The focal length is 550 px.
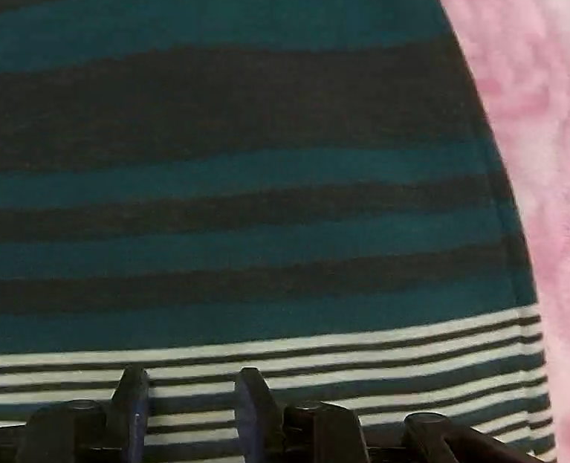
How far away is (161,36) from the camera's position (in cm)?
16.9

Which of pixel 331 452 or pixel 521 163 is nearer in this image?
pixel 331 452

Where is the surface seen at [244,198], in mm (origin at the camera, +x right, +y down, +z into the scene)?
(-12, -10, 170)

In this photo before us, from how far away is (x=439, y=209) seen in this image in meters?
0.183

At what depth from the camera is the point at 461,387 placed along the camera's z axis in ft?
0.585

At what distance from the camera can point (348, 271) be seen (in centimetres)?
17.5

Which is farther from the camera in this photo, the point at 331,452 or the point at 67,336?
the point at 67,336

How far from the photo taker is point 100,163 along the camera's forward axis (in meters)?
0.163

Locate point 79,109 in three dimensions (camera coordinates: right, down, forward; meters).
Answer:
(-0.064, -0.039, 0.163)

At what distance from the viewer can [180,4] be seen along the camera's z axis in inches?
6.78

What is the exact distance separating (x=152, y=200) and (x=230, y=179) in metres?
0.024

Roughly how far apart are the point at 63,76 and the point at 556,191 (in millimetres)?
189

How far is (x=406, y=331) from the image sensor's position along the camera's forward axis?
176 mm

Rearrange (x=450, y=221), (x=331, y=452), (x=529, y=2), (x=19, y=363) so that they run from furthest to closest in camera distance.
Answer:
(x=529, y=2) > (x=450, y=221) > (x=19, y=363) > (x=331, y=452)

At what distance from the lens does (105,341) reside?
15.7 cm

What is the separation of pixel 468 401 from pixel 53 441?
14.4 centimetres

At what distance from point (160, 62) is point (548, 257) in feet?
0.526
